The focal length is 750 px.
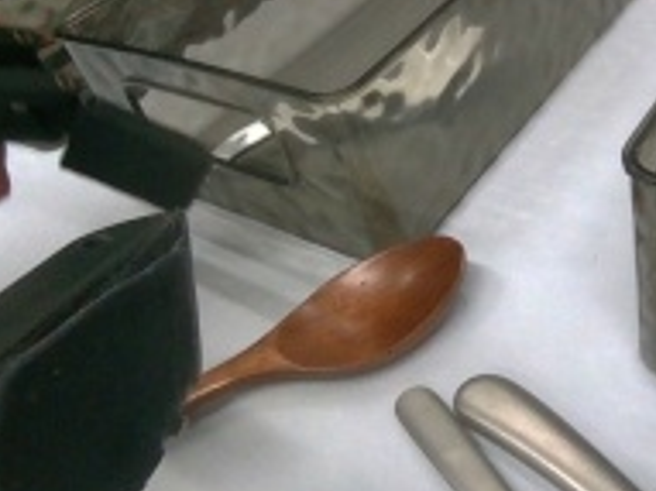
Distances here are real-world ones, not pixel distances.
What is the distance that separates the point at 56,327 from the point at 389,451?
16.3cm

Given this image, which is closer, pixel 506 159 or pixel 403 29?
pixel 506 159

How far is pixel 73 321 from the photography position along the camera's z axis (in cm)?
6.9

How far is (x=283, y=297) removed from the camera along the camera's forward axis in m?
0.276

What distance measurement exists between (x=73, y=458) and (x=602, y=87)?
0.288 m

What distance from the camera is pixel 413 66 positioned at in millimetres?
233

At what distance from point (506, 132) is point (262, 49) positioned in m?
0.150

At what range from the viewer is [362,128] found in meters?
0.226

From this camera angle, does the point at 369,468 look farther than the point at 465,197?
No

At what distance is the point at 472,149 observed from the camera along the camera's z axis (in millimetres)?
274

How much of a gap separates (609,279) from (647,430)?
0.184ft

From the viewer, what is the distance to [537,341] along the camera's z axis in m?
0.225

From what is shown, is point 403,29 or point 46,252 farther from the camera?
point 403,29

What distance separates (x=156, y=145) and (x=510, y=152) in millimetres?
135

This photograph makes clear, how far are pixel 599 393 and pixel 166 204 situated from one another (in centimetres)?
14.6

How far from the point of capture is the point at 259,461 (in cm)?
23.0

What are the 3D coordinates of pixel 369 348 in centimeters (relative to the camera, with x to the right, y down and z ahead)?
(1.3, 3.1, 23.1)

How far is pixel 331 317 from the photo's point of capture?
24.3cm

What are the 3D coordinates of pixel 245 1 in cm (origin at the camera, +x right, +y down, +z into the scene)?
(-3.9, -11.9, 37.1)

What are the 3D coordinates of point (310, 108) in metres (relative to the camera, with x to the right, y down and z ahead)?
(-0.004, -0.041, 0.224)

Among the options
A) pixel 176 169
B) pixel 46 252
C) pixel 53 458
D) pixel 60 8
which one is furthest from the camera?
pixel 60 8

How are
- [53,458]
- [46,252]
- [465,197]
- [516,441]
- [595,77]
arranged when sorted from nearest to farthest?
[53,458] → [516,441] → [465,197] → [595,77] → [46,252]

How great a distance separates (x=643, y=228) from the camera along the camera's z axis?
162 mm
